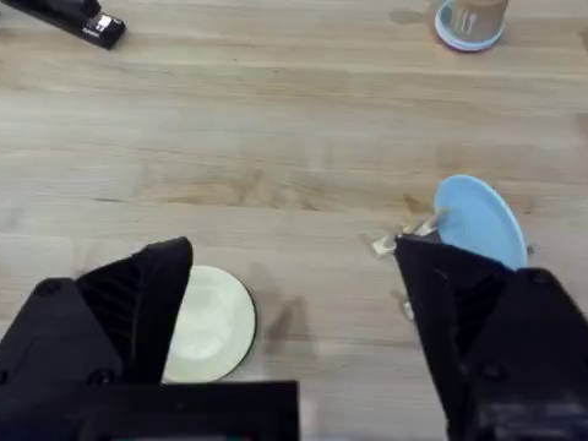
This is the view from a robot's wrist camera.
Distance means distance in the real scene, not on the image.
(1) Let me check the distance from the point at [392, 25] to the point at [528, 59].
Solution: It comes to 169 millimeters.
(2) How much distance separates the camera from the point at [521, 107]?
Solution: That's 521 millimeters.
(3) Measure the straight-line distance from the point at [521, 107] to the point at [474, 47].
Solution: Roughly 91 millimeters in a straight line.
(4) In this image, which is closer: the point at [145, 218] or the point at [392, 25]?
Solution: The point at [145, 218], by the look of it.
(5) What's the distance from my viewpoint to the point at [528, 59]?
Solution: I'd estimate 542 millimeters.
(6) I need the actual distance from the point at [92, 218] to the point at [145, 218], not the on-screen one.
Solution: That's roughly 58 millimeters.
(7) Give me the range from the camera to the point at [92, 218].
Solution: Somewhere near 489 millimeters.
